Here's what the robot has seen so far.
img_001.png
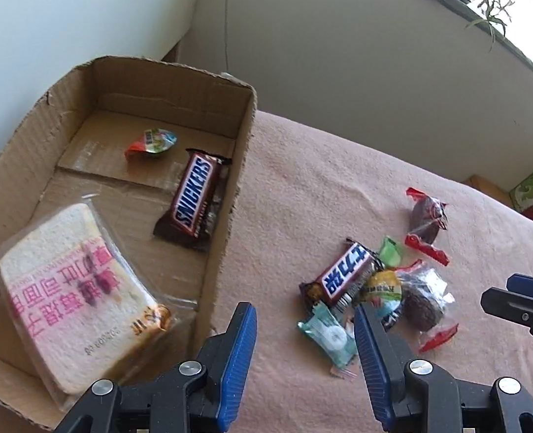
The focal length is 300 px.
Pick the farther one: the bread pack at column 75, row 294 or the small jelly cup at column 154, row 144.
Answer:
The small jelly cup
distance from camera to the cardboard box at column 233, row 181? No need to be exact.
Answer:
8 inches
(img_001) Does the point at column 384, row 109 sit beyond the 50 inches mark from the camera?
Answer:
No
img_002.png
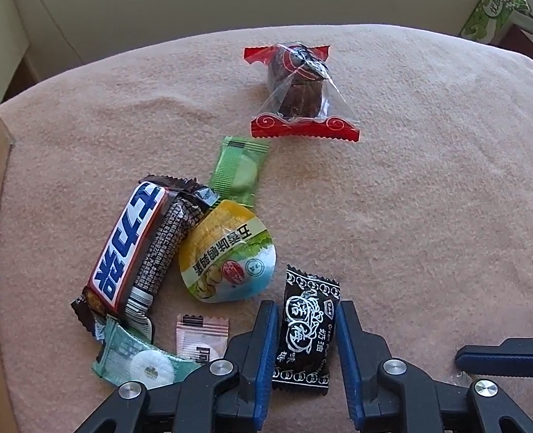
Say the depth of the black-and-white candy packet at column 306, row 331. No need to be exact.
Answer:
4 inches
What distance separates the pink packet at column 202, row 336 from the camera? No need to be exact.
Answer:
5 inches
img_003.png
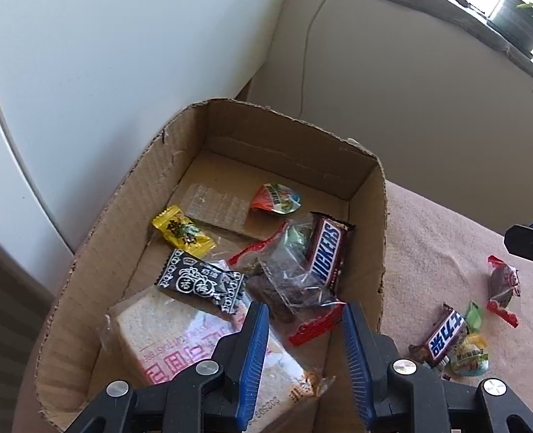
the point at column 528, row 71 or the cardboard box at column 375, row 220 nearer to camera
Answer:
The cardboard box at column 375, row 220
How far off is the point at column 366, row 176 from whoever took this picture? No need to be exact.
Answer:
10 inches
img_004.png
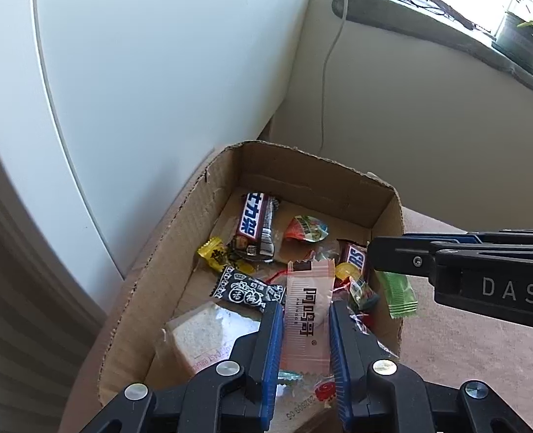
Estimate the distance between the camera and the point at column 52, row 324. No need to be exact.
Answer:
12 inches
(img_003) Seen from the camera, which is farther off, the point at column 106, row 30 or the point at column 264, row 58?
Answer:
The point at column 264, row 58
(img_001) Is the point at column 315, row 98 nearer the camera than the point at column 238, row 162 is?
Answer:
No
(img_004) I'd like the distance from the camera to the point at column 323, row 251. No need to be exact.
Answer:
11 inches
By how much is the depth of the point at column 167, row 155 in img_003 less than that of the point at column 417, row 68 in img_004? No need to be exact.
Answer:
13 inches
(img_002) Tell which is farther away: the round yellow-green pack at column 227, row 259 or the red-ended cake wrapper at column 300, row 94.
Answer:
The red-ended cake wrapper
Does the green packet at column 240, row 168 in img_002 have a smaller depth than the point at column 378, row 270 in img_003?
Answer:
Yes
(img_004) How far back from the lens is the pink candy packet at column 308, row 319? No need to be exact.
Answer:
5 inches
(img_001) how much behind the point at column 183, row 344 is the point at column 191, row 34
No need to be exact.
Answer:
18 inches
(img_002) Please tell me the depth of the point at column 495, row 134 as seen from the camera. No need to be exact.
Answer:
7 inches
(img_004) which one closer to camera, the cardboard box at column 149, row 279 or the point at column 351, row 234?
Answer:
The cardboard box at column 149, row 279
